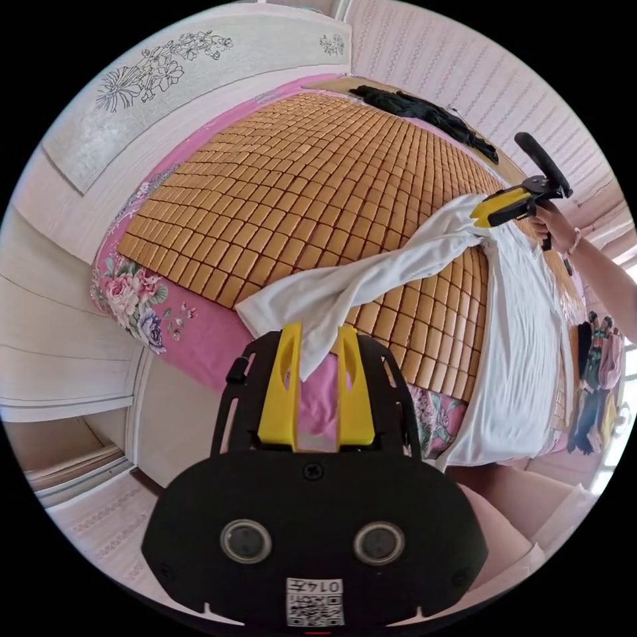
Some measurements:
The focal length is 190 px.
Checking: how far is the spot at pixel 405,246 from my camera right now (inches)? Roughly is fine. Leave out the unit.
11

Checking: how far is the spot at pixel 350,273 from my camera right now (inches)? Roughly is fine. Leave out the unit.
10

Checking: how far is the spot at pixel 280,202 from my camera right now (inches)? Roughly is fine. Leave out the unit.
11

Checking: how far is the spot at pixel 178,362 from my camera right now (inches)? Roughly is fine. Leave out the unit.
10

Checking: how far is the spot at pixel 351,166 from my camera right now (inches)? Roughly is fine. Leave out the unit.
13

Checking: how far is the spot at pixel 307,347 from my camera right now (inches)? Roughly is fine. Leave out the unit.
9

